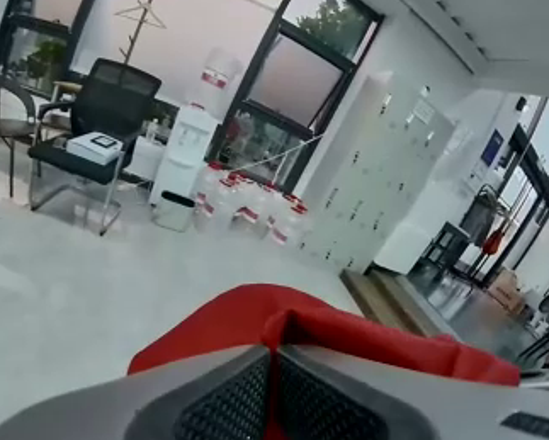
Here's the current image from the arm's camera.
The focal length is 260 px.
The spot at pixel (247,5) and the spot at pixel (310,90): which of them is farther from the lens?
spot at pixel (310,90)
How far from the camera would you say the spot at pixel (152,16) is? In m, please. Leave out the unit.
1.64
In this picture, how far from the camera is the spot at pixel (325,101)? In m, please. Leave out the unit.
2.49
